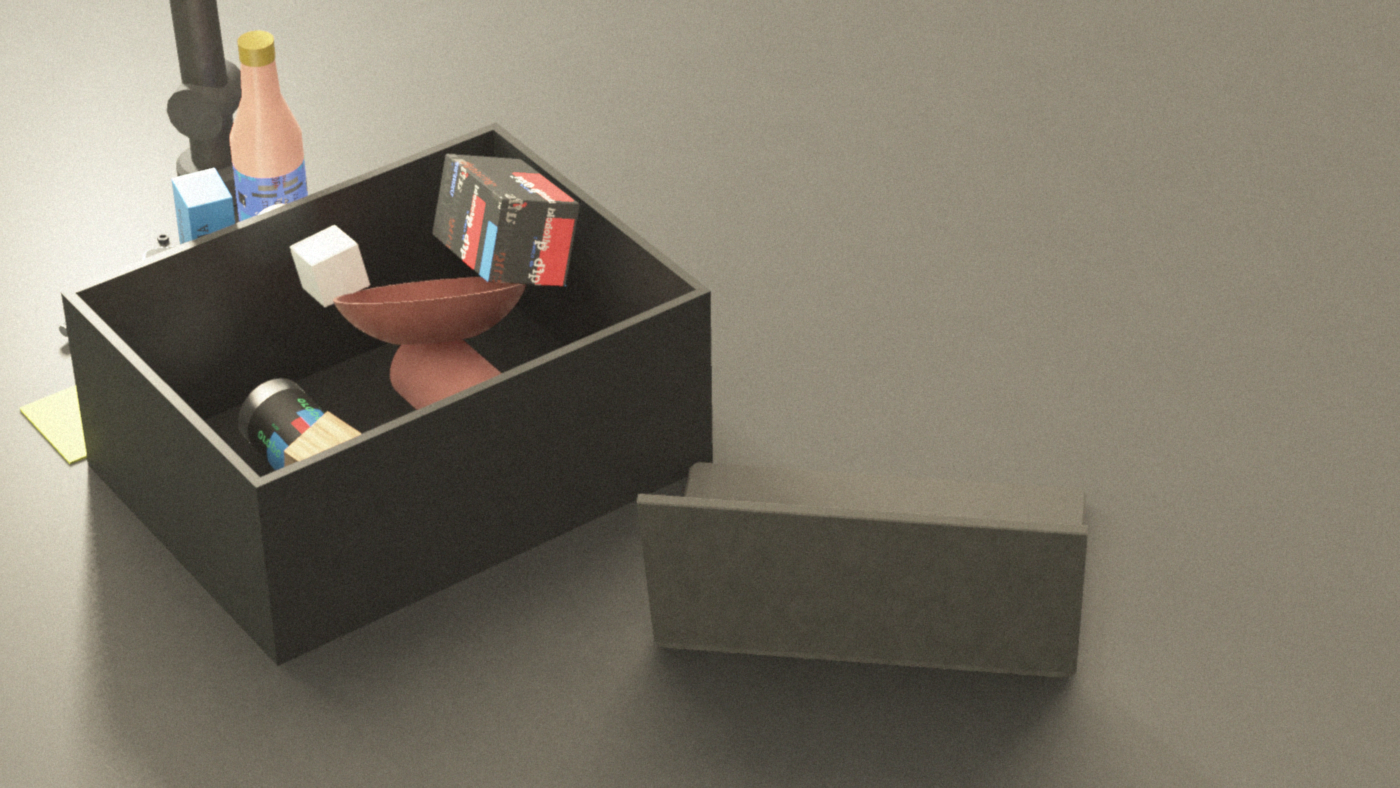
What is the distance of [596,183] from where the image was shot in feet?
9.788

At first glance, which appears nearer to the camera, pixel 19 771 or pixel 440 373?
pixel 19 771

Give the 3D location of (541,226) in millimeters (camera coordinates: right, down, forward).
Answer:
(-122, -129, 2579)

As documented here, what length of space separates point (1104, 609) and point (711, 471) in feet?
1.097

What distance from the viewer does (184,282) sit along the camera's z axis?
103.36 inches

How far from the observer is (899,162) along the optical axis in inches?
118.28

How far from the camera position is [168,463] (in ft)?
8.226

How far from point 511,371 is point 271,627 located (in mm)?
258

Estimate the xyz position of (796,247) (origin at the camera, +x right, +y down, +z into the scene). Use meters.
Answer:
(0.084, -0.127, 2.899)

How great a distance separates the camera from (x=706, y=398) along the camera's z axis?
102.95 inches

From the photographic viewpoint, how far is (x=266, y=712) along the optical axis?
7.986 feet

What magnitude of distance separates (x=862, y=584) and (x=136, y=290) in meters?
0.636

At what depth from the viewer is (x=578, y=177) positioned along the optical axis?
2991 millimetres

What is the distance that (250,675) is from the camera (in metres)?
2.467

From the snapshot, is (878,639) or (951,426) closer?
(878,639)

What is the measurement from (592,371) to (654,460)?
0.124m

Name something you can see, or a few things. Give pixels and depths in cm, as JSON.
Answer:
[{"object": "laptop", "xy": [868, 569], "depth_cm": 235.8}, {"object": "block", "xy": [329, 265], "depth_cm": 262.2}]
